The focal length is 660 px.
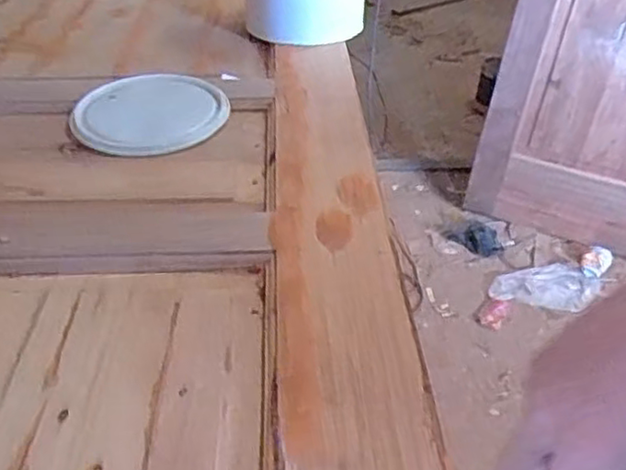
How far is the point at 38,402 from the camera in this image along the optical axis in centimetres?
43.0

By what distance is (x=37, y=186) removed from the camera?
0.646m

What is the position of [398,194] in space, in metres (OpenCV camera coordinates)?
(0.293, -0.138, 2.286)

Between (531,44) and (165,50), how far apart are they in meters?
1.316

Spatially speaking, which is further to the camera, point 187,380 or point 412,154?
point 412,154

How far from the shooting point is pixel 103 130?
2.351ft

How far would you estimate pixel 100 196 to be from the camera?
63.2 centimetres

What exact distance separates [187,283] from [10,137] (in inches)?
13.73

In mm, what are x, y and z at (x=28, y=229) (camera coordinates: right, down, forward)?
(-257, -5, 583)

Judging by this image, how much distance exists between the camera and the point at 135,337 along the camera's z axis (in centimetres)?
47.8

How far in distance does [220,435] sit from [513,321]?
148.5cm

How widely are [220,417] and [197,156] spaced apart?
0.346 meters

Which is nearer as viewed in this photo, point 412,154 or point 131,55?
point 131,55

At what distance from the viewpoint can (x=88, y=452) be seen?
0.397 metres

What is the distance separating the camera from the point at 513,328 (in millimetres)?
1742

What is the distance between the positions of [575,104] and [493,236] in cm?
44.8

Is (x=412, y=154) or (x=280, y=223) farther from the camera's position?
(x=412, y=154)

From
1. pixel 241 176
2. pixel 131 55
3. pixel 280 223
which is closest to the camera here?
pixel 280 223

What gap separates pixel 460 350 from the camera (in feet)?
5.463

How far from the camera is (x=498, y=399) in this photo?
152.3 cm

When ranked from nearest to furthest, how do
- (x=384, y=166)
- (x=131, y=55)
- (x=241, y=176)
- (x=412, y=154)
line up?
1. (x=241, y=176)
2. (x=131, y=55)
3. (x=384, y=166)
4. (x=412, y=154)

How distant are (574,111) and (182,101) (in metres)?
1.509

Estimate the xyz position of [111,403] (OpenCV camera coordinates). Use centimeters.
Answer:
(-13.4, 11.2, 43.1)
